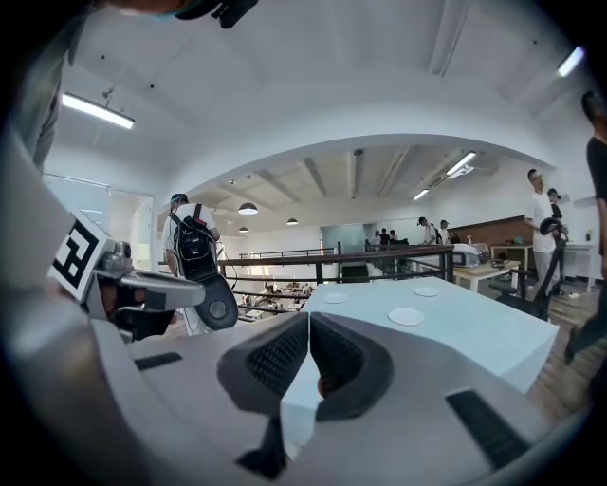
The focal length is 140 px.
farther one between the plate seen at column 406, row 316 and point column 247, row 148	point column 247, row 148
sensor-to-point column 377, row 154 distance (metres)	3.6
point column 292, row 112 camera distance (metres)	1.4
